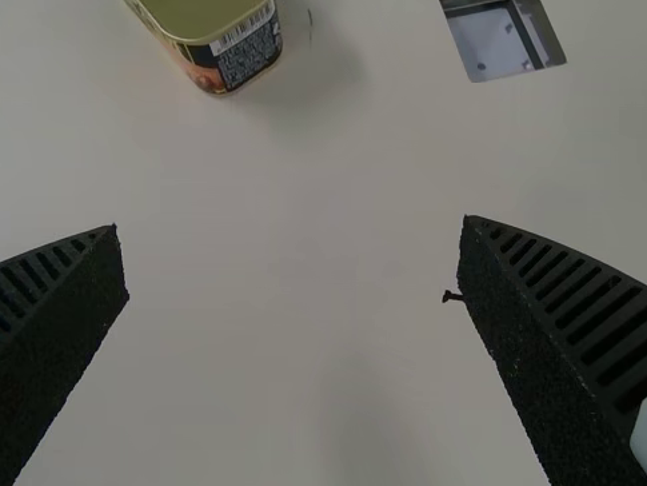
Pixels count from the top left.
(1) pixel 170,76 further than 13 cm from cam
Solution: Yes
(2) Taking 14 cm as the threshold, is pixel 255,210 beyond it from the camera?
Solution: Yes
(3) Could you check which is nearer to the camera, pixel 607,458 or pixel 438,325?
Solution: Pixel 607,458
(4) Is it the case that pixel 432,7 lies farther from the camera than pixel 319,391?
Solution: Yes
(5) How far does pixel 319,359 lie from the point of view of this shot?
Solution: Approximately 23.0 cm
(6) How far apart are pixel 319,359 and pixel 432,7 in real space, point to point?
Solution: Approximately 19.2 cm
(7) How distant is pixel 255,210 from pixel 170,76?
Solution: Approximately 8.7 cm
